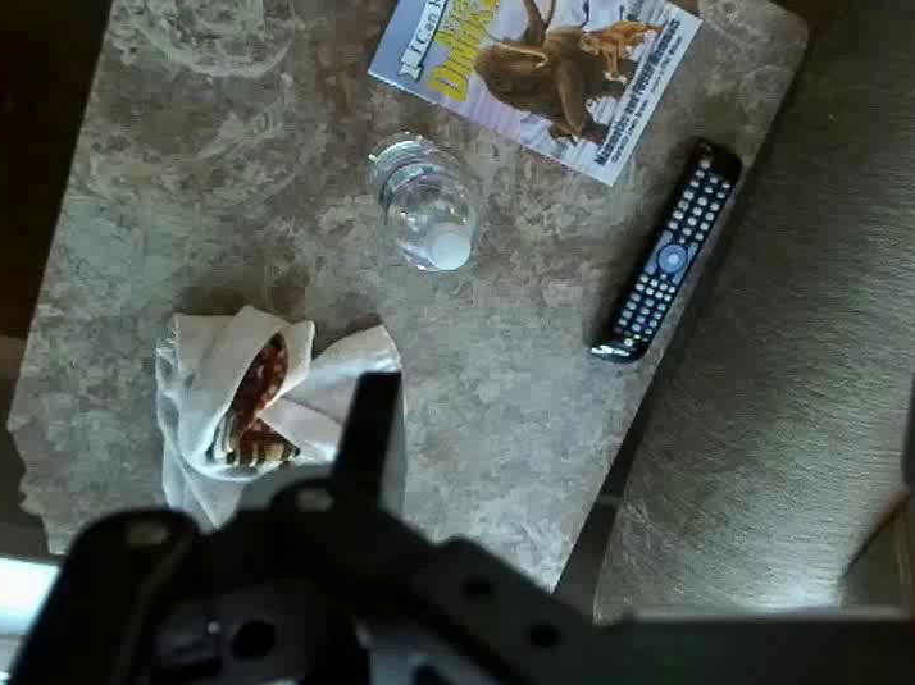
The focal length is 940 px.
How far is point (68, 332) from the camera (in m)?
0.757
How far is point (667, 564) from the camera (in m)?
0.904
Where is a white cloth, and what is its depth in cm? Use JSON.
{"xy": [208, 348], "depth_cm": 74.6}
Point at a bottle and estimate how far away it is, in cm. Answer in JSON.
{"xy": [419, 178], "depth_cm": 72.1}
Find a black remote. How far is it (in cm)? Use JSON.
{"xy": [710, 176], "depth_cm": 81.3}
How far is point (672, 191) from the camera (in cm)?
81.9
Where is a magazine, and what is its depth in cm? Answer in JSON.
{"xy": [533, 41], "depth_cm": 74.6}
